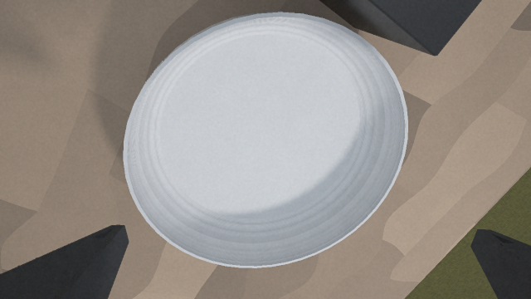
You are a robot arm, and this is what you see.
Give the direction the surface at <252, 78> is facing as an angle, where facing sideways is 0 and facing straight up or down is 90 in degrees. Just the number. 90
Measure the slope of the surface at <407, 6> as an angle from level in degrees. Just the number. 0
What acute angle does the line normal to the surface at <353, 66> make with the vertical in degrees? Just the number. 53
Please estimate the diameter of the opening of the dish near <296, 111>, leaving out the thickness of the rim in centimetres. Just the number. 11.4
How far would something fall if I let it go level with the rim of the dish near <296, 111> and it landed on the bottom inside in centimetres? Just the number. 2.4
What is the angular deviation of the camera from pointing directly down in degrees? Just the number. 30
